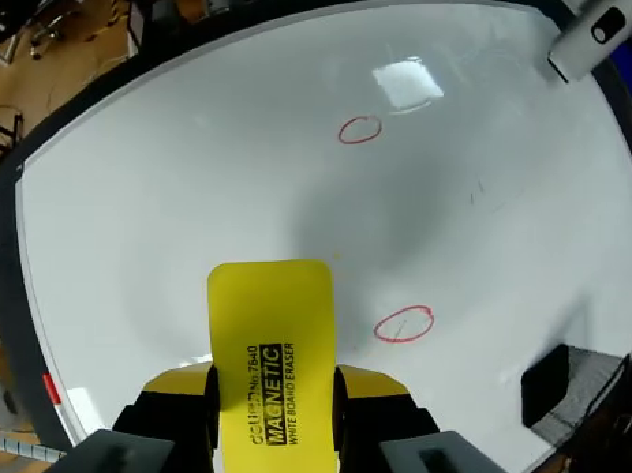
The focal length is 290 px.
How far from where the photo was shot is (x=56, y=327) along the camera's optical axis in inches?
7.53

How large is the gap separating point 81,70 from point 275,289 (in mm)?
1954

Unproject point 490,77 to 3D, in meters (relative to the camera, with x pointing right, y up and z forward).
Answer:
(0.197, 0.171, 0.235)

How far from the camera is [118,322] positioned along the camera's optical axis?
7.72 inches

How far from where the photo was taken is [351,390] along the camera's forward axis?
85mm

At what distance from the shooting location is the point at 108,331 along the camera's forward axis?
0.194m

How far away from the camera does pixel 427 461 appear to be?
1.76 inches

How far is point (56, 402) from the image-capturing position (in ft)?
0.575

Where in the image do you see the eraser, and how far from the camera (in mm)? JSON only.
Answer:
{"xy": [269, 334], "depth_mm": 96}

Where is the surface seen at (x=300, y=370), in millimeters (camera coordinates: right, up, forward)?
(-4, -48, 96)

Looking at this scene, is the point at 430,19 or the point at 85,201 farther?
the point at 430,19

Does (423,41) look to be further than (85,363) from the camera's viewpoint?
Yes

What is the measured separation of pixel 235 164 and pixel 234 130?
3.1 cm

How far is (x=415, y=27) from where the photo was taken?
0.240 m

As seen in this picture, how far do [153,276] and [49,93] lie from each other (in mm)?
1992

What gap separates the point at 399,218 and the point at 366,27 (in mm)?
202

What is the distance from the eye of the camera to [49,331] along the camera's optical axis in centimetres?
19.0

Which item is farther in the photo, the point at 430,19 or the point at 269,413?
the point at 430,19
